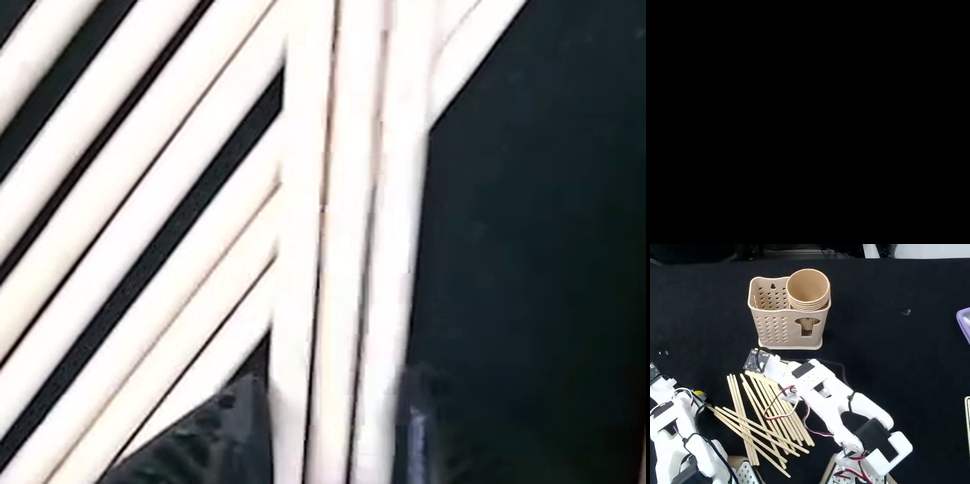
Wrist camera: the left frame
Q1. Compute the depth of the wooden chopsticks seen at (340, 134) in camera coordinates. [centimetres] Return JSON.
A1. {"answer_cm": 12.2}

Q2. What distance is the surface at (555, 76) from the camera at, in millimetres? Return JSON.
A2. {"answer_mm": 126}

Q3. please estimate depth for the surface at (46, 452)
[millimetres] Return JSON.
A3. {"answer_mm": 132}

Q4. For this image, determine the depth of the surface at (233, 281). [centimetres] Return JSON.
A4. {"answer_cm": 12.9}

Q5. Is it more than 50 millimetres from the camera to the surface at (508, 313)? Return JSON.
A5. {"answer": true}

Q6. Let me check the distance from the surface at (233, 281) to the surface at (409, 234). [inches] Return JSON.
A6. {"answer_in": 1.1}

